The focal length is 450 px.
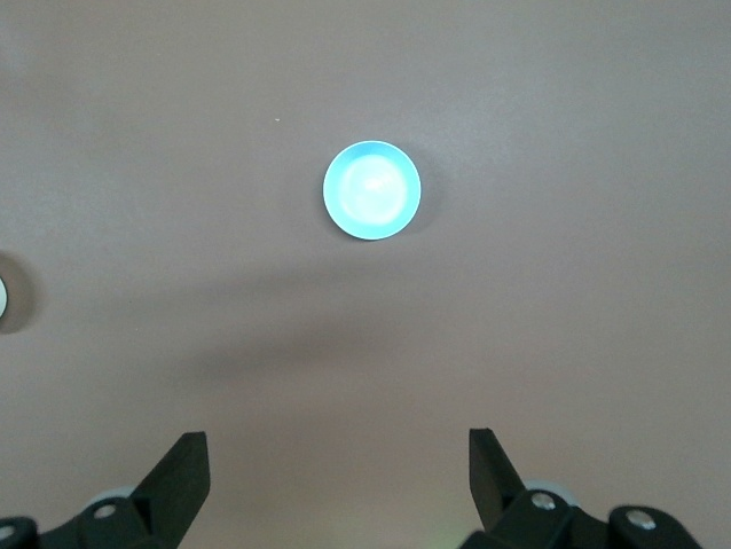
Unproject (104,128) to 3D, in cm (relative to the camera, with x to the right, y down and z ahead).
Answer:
(-34.8, -19.4, 58.9)

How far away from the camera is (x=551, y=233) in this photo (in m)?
0.592

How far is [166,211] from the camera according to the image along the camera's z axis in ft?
1.984

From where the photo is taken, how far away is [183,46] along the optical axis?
0.568m

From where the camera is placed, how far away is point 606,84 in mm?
559

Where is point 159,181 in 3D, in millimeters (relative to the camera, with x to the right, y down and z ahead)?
(-278, -125, 598)

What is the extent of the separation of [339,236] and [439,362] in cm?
22.6

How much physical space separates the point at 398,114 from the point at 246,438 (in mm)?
508

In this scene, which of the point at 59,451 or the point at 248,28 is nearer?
the point at 248,28

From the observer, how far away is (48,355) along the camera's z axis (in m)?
0.645

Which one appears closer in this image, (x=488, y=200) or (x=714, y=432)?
(x=488, y=200)

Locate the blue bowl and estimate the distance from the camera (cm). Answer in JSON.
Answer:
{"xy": [371, 190], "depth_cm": 58.0}

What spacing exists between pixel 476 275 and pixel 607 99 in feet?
0.920

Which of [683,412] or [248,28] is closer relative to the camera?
[248,28]

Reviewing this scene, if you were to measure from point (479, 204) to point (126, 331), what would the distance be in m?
0.527

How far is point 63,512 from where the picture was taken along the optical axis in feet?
2.254

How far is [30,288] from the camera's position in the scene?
62.8cm

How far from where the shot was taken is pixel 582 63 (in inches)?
21.88
